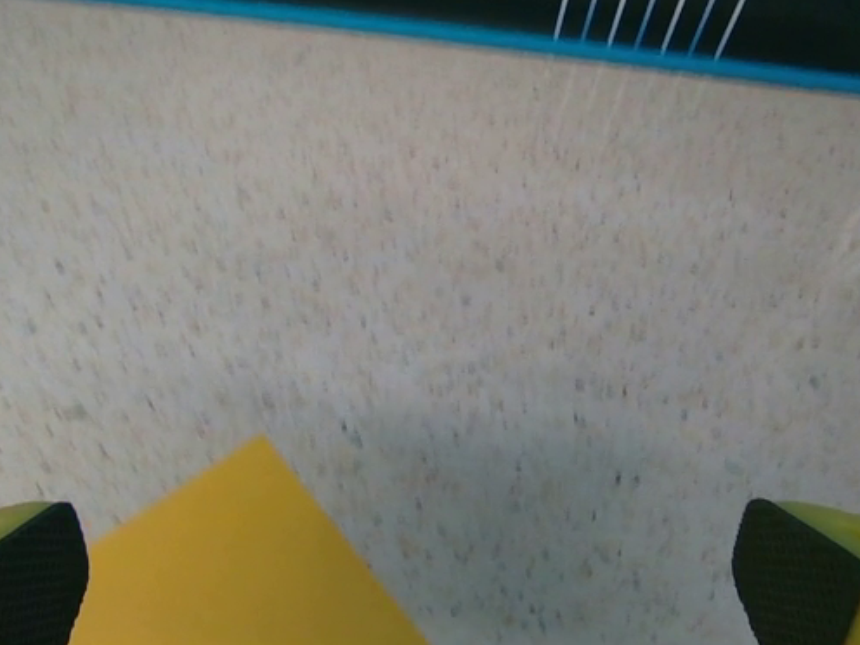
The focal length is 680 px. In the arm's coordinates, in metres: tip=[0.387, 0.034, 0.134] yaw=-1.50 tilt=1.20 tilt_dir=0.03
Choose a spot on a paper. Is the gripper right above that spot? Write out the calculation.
Paper: at (233, 592)
Going straight down, the gripper lands: below the image
Offset right in the image ≈ -0.044 m
Offset up in the image ≈ 0.033 m
Image right, in the arm's axes = (cos(yaw), sin(yaw)) = (cos(-1.50), sin(-1.50)) = (0.071, -0.997)
Image up, in the arm's axes = (-sin(yaw), cos(yaw)) = (0.997, 0.071)
Move = offset right × image right + offset up × image up = -0.044 × (0.071, -0.997) + 0.033 × (0.997, 0.071) = (0.030, 0.046) m
New position = tip + move = (0.387, 0.034) + (0.030, 0.046) = (0.417, 0.080) m
Distance to move = √(0.030² + 0.046²) = 0.055 m
Lined up (within 0.02 m)? 0.055 ≥ 0.02, so no
